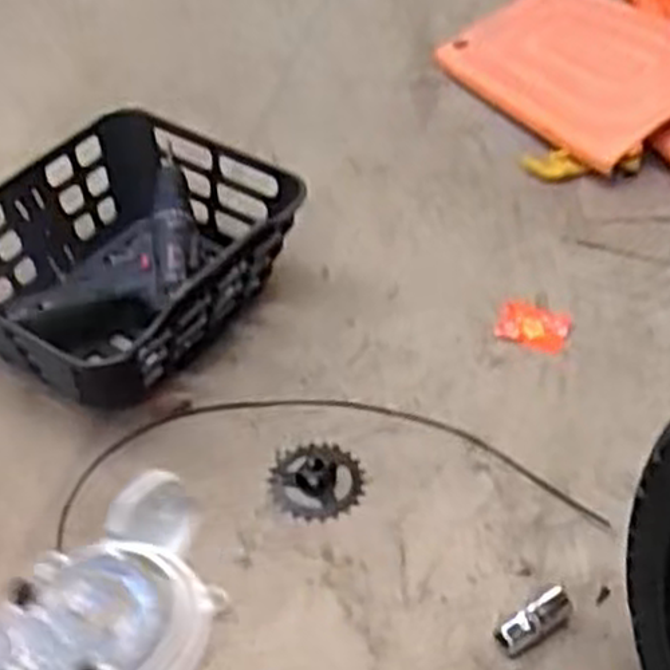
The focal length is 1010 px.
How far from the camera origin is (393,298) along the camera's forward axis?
1096 mm

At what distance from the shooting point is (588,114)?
49.81 inches

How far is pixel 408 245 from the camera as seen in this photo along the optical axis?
1.206m

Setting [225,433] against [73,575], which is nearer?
[73,575]

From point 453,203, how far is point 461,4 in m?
0.449

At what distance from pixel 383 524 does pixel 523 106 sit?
2.115 ft

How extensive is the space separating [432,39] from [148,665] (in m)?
1.305

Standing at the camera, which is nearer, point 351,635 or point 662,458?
point 662,458

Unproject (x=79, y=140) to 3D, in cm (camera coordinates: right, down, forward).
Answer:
(-26.5, -19.8, 108.3)

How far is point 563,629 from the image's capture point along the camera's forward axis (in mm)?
797

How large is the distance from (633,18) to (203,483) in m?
0.845

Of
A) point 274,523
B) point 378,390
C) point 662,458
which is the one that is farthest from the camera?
point 378,390

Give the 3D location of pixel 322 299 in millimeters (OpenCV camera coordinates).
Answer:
(-13, -34, 1059)

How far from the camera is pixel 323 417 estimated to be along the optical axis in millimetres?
962

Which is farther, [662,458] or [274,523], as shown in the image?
[274,523]

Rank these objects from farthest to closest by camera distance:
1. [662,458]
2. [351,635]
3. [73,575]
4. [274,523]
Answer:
[274,523], [351,635], [662,458], [73,575]

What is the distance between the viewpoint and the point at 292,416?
969mm

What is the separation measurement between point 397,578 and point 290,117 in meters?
0.815

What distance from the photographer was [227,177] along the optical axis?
109.5 centimetres

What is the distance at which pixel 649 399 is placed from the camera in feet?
3.179

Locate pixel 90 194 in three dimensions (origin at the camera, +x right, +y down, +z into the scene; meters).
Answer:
(-0.262, -0.146, 1.112)

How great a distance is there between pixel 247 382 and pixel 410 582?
10.72 inches

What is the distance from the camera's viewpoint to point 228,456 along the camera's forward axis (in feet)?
3.087
